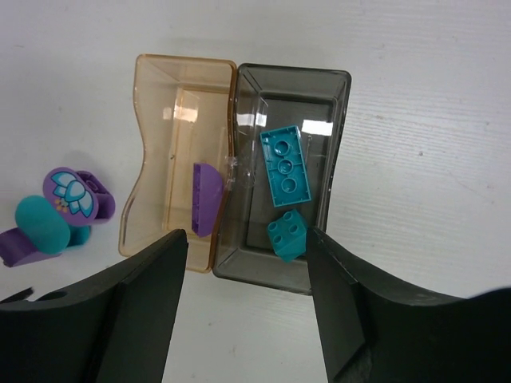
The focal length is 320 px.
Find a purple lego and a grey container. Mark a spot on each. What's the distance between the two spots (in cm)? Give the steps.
Purple lego: pixel (208, 183), depth ≈ 26.6 cm
Grey container: pixel (275, 97), depth ≈ 28.2 cm
Offset across the image ≈ 9.7 cm
Depth offset = 28.2 − 26.6 = 1.6 cm
Distance = √(offset across the image² + depth offset²) = √(9.7² + 1.6²) = 9.8 cm
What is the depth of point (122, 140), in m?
0.316
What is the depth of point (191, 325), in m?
0.319
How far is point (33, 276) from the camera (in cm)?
35.0
